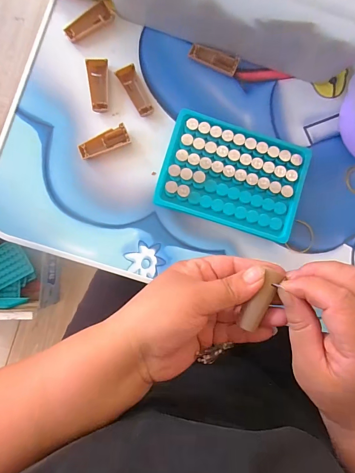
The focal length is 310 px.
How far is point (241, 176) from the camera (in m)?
0.284
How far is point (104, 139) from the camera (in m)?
0.294
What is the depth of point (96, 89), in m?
0.296
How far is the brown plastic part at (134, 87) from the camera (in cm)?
30.5
